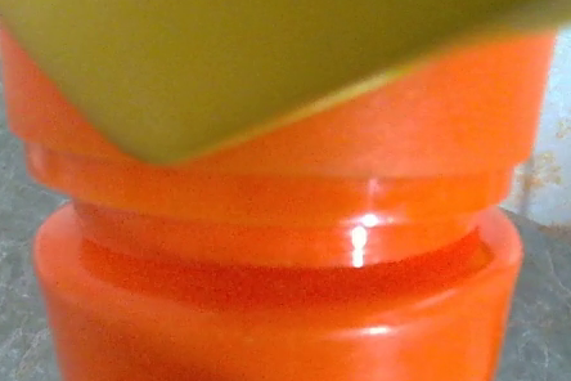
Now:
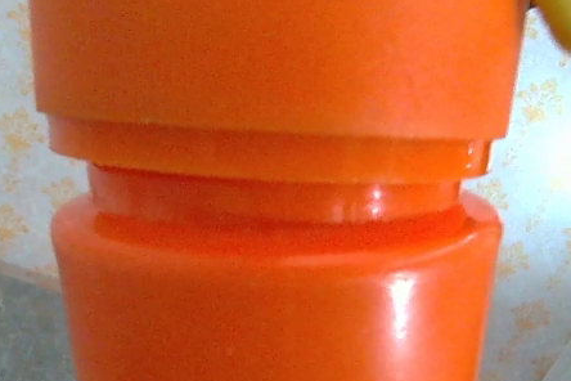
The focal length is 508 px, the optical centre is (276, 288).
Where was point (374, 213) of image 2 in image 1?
moved
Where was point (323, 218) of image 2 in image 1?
moved
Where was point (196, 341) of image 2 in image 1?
moved
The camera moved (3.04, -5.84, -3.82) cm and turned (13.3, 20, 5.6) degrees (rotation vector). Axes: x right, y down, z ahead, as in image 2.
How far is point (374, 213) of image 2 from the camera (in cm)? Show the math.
Match in image 1: it moved, so can't triangulate
Depth by eye ~ 4.9 cm
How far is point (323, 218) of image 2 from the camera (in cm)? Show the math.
Match in image 1: it moved, so can't triangulate
Depth by eye ~ 4.8 cm
